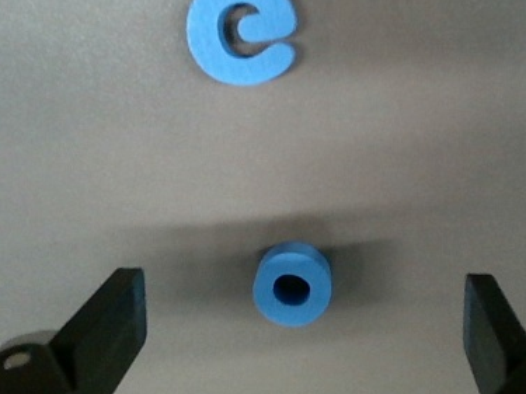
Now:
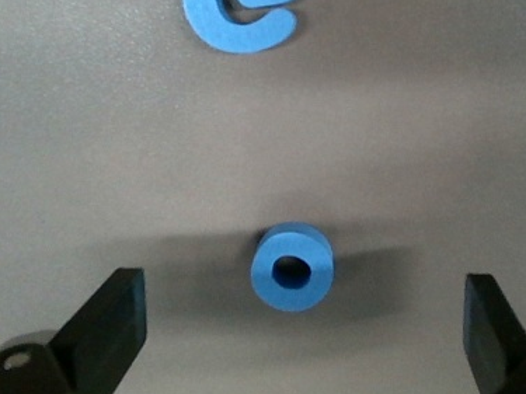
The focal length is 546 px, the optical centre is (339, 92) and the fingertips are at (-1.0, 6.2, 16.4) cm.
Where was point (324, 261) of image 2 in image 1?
[323, 279]
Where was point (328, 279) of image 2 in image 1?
[327, 295]
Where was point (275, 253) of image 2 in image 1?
[276, 272]
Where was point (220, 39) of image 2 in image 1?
[223, 72]
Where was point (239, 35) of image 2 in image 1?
[240, 68]
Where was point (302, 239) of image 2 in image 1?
[301, 259]
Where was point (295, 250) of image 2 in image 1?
[295, 269]
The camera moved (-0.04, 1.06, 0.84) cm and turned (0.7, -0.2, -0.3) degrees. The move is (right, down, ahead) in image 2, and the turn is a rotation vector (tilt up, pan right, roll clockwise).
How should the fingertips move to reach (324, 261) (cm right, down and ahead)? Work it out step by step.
Same point in image 1: (323, 279)
Lens distortion: small
With the camera's turn undone = (323, 279) rotated by (-0.7, 0.2, 0.3) degrees = (324, 286)
Parallax in y = 286 − 261 = 25 px
Pixels from centre = 286 − 92 = 194 px
Depth = (focal length × move down − pixels from centre × move ahead) ÷ parallax = (546 × 1.06 − 194 × 0.84) ÷ 25 = (578.76 − 162.96) ÷ 25 = 415.8 ÷ 25 = 16.6 cm
Right of the camera = (x − centre x) × depth ÷ focal length = (324 − 339) × 16.6 ÷ 546 = -0.5 cm
Down from the camera = (y − centre y) × depth ÷ focal length = (261 − 92) × 16.6 ÷ 546 = 5.1 cm
From the fingertips = (right, down, depth) − fingertips = (-0.5, 5.1, 16.6) − (-1.0, 6.2, 16.4) = (0.5, -1.1, 0.2) cm
Between the fingers? maybe
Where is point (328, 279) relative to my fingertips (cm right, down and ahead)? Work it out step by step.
Same point in image 1: (327, 295)
Lens distortion: small
With the camera's turn undone = (327, 295) rotated by (-0.7, 0.2, 0.3) degrees = (328, 303)
Parallax in y = 303 − 279 = 24 px
Pixels from centre = 303 − 92 = 211 px
Depth = (focal length × move down − pixels from centre × move ahead) ÷ parallax = (546 × 1.06 − 211 × 0.84) ÷ 24 = (578.76 − 177.24) ÷ 24 = 401.52 ÷ 24 = 16.7 cm
Right of the camera = (x − centre x) × depth ÷ focal length = (328 − 339) × 16.7 ÷ 546 = -0.3 cm
Down from the camera = (y − centre y) × depth ÷ focal length = (279 − 92) × 16.7 ÷ 546 = 5.7 cm
From the fingertips = (right, down, depth) − fingertips = (-0.3, 5.7, 16.7) − (-1.0, 6.2, 16.4) = (0.7, -0.5, 0.3) cm
Between the fingers? yes
